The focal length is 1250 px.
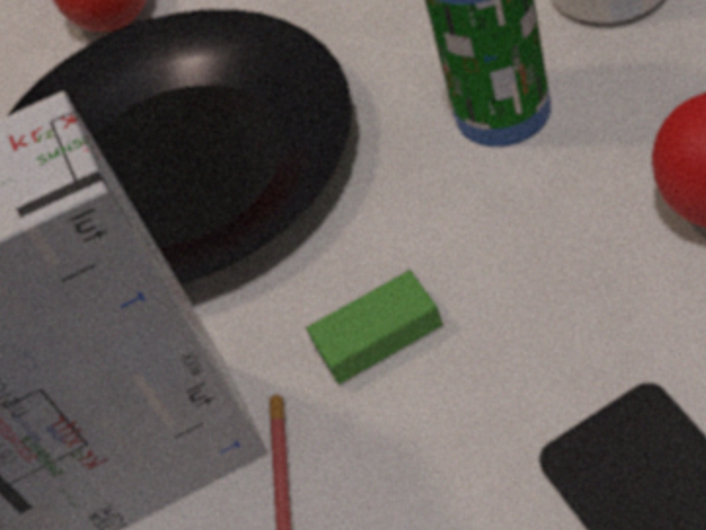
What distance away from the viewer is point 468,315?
0.626 metres

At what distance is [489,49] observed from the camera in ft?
2.074

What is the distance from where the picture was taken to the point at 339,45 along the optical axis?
77.0 cm

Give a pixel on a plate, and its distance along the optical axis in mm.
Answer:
(210,126), 747 mm

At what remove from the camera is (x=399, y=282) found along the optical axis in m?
0.626

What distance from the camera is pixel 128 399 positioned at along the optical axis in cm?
53.8
